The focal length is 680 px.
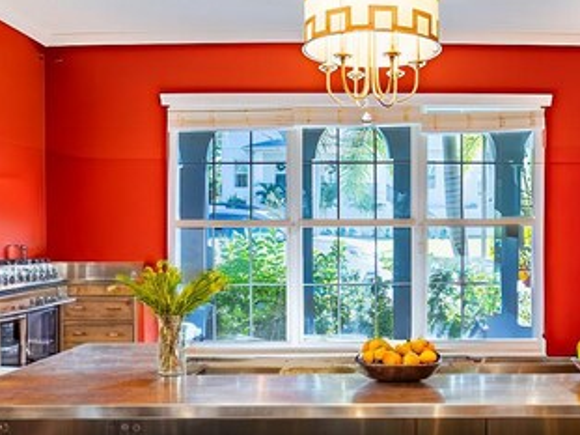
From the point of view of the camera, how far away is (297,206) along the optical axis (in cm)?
555

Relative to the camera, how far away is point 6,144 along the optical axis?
517 centimetres

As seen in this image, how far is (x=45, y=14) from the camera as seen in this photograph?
5.09 metres

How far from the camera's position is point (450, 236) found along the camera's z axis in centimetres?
544

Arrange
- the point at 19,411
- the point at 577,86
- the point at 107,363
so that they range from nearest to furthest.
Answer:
the point at 19,411
the point at 107,363
the point at 577,86

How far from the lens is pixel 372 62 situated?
107 inches

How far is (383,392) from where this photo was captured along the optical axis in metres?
2.03

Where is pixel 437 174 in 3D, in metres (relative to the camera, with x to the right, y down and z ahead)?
(1.21, -0.35, 5.45)

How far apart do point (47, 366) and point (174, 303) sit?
640mm

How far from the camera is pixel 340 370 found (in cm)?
257

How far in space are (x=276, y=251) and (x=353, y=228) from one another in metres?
0.65

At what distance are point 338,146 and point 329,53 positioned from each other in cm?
276

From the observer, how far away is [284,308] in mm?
5560

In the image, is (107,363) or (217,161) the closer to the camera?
(107,363)

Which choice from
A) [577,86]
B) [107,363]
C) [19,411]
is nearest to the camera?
[19,411]

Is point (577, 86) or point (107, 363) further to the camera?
point (577, 86)

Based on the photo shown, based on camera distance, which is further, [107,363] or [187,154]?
[187,154]

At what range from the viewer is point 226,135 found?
221 inches

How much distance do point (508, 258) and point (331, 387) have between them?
3680 mm

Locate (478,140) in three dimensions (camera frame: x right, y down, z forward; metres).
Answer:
(1.54, -0.62, 5.41)

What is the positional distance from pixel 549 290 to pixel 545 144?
1.18 metres

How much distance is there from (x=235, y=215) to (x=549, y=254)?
2.57 meters

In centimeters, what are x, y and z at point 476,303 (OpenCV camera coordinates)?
(154, 71, 543)
